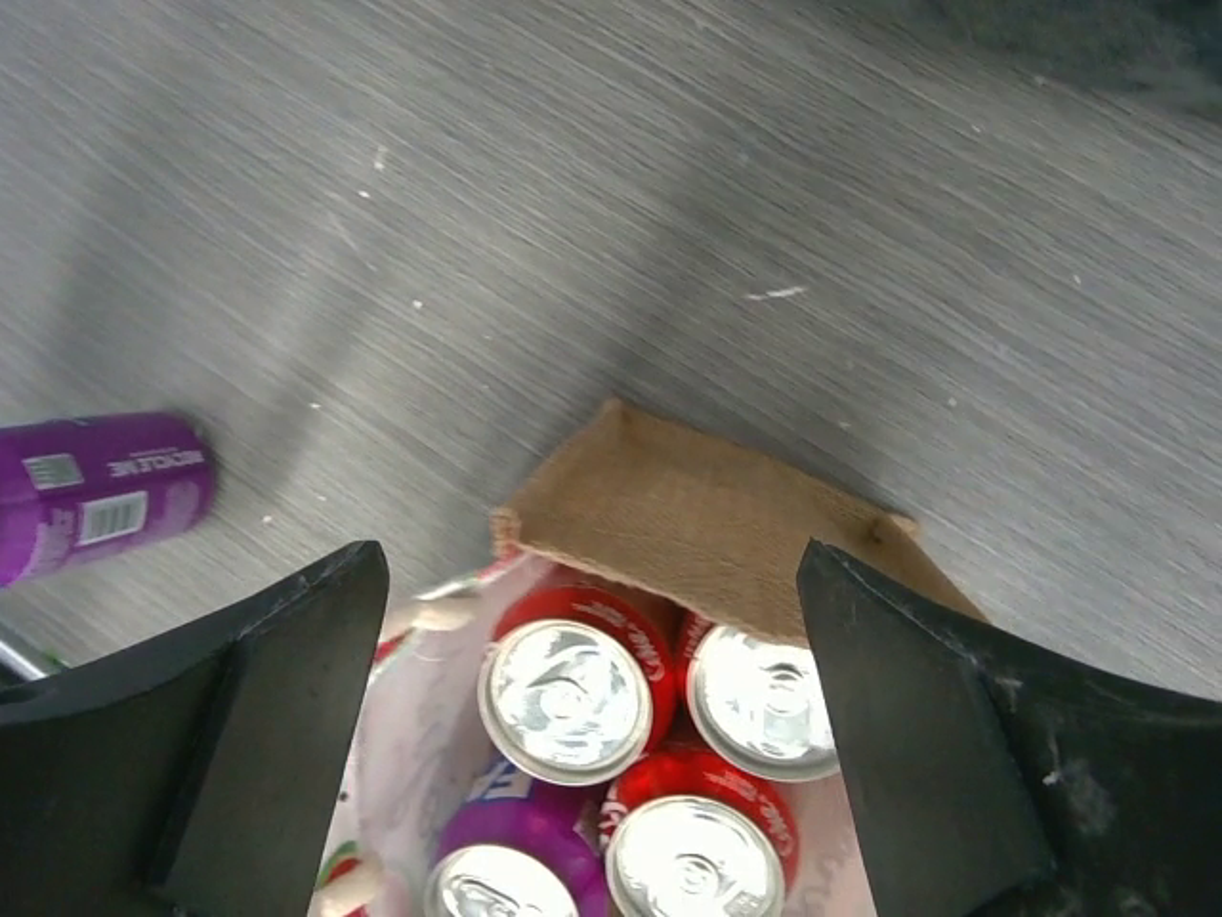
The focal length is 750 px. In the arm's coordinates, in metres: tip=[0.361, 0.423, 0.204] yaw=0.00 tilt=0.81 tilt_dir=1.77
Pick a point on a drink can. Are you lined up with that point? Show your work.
Drink can: pixel (575, 688)
Going straight down, the gripper lands at: (642, 510)
Gap right in the picture: about -0.022 m
Gap up in the picture: about -0.056 m
Picture right, in the arm's axes = (cos(yaw), sin(yaw)) = (cos(0.00), sin(0.00)) = (1.000, 0.000)
Picture up, in the arm's axes = (-sin(yaw), cos(yaw)) = (0.000, 1.000)
Move = gap right * picture right + gap up * picture up = -0.022 * (1.000, 0.000) + (-0.056) * (0.000, 1.000) = (-0.022, -0.056) m
Goal = tip + move = (0.361, 0.423) + (-0.022, -0.056) = (0.339, 0.367) m
Distance to move = sqrt((-0.022)^2 + (-0.056)^2) = 0.060 m
Lined up (within 0.02 m)? 0.060 >= 0.02, so no
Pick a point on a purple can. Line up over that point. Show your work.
Purple can: pixel (96, 488)
Going straight down, the gripper lands at: (642, 510)
Gap right in the picture: about -0.235 m
Gap up in the picture: about -0.003 m
Picture right, in the arm's axes = (cos(yaw), sin(yaw)) = (cos(0.00), sin(0.00)) = (1.000, 0.000)
Picture up, in the arm's axes = (-sin(yaw), cos(yaw)) = (0.000, 1.000)
Move = gap right * picture right + gap up * picture up = -0.235 * (1.000, 0.000) + (-0.003) * (0.000, 1.000) = (-0.235, -0.003) m
Goal = tip + move = (0.361, 0.423) + (-0.235, -0.003) = (0.126, 0.420) m
Distance to move = sqrt((-0.235)^2 + (-0.003)^2) = 0.235 m
Lined up before moving (within 0.02 m)? 0.235 >= 0.02, so no
